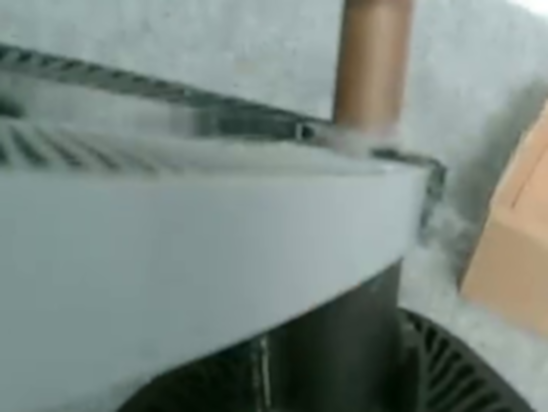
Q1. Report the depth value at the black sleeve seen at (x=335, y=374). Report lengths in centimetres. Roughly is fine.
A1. 10 centimeters

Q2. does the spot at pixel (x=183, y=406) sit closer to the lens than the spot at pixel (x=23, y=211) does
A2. no

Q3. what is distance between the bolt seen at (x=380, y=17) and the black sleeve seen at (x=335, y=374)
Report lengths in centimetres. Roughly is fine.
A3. 5 centimeters

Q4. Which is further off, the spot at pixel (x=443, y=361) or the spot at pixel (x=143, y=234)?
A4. the spot at pixel (x=443, y=361)

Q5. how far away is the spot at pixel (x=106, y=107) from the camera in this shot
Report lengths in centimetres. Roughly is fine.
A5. 10 centimeters

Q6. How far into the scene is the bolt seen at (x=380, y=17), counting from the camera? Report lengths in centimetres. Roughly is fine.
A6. 9 centimeters

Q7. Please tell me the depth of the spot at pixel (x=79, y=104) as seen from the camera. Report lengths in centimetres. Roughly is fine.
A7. 10 centimeters

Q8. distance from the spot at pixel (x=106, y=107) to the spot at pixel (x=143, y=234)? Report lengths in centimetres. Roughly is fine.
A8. 5 centimeters

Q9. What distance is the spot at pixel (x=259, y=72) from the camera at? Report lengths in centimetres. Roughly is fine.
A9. 39 centimeters

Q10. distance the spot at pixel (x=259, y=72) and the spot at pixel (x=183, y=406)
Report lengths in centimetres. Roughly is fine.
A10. 31 centimeters

